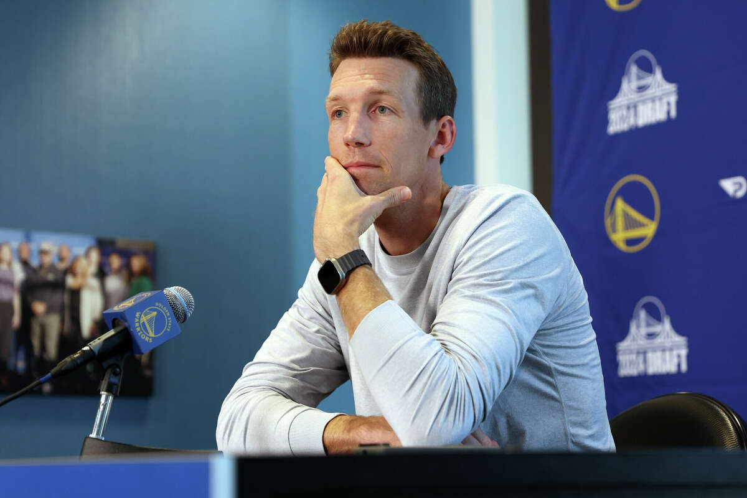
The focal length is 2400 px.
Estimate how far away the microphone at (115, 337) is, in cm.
294.1
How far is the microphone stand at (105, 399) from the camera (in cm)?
293.6
